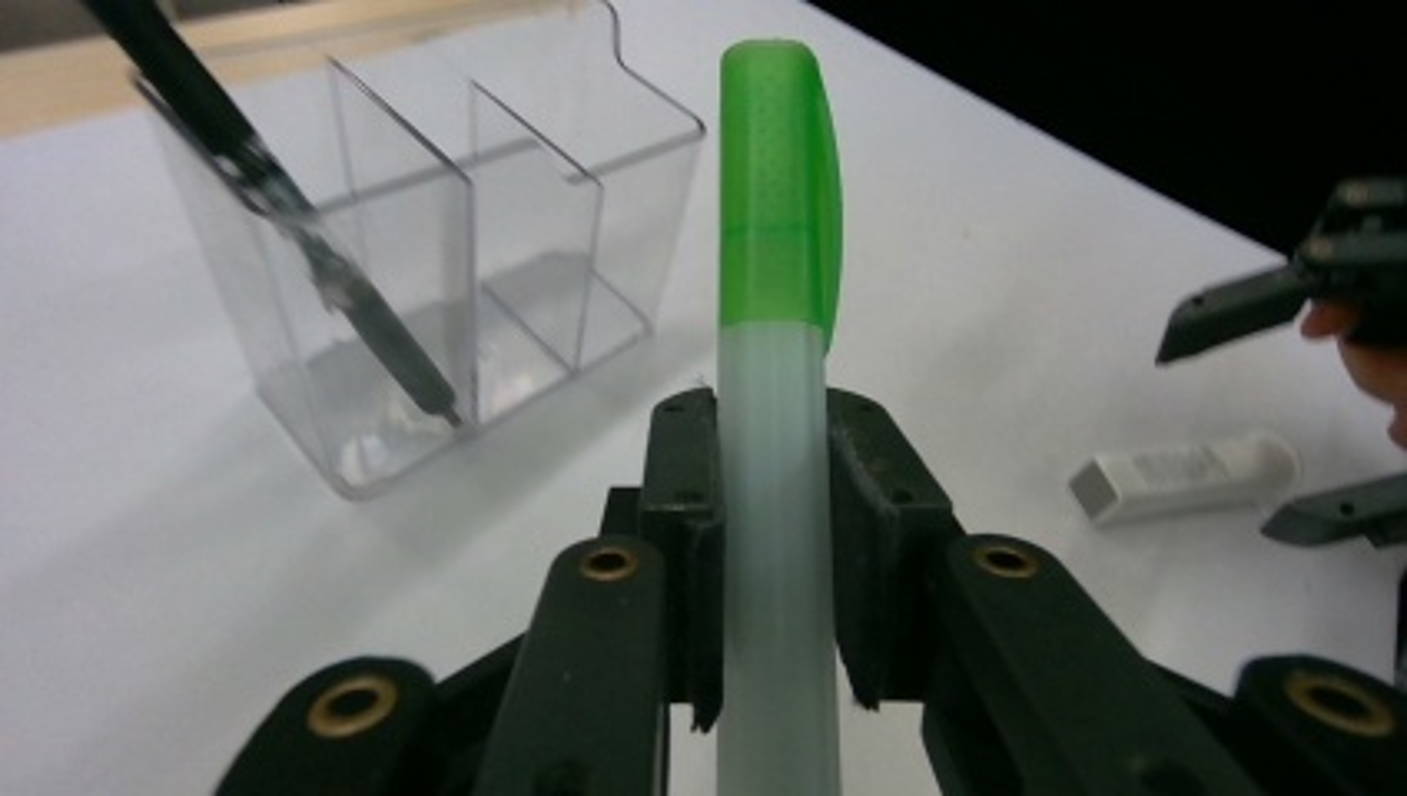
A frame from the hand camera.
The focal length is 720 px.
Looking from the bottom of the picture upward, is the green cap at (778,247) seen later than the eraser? Yes
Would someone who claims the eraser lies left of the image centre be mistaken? Yes
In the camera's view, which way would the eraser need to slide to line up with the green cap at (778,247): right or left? Left
